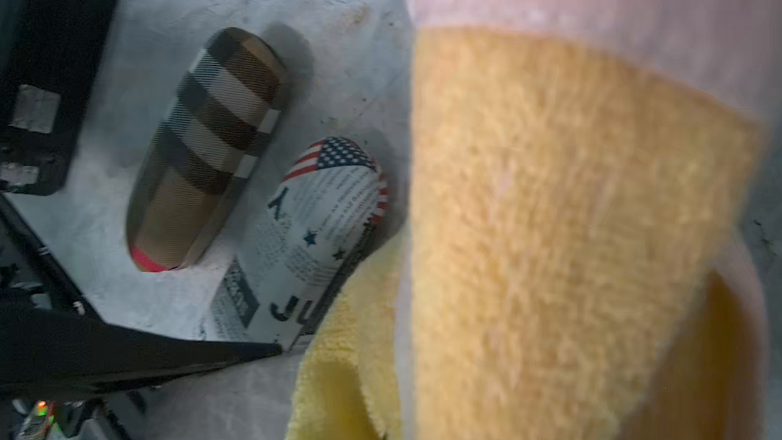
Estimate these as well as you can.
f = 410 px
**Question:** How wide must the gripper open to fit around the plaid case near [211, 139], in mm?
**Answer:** About 60 millimetres, judging by the image.

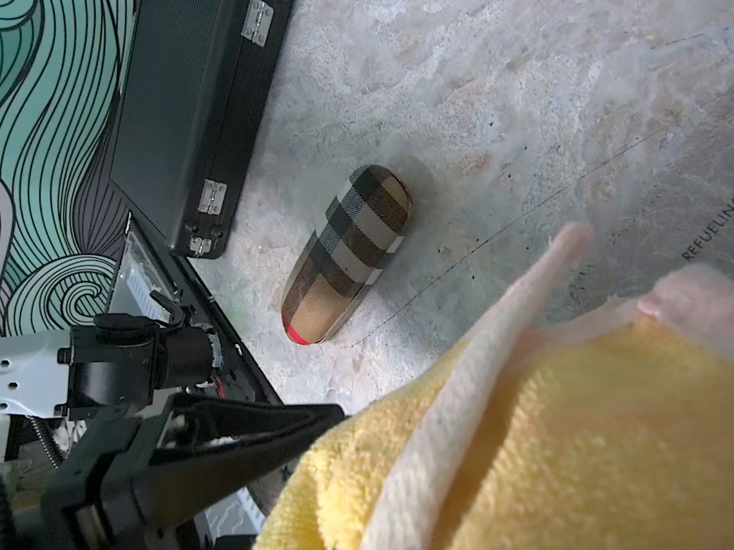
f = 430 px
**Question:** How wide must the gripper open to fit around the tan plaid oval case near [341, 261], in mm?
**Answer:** About 64 millimetres, judging by the image.

